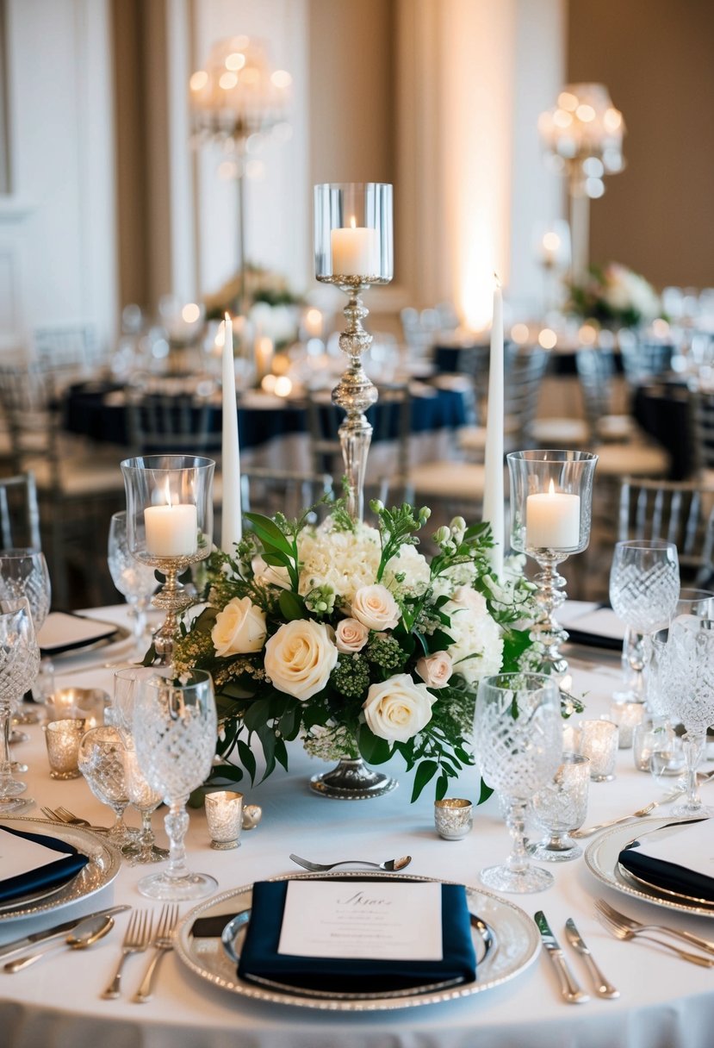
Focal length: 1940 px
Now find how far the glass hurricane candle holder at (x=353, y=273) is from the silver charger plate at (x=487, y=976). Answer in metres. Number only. 0.90
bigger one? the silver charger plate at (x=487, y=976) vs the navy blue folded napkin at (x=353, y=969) silver charger plate
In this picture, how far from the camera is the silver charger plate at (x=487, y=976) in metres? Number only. 1.77
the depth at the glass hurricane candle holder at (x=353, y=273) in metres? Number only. 2.32
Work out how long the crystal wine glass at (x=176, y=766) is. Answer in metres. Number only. 0.23
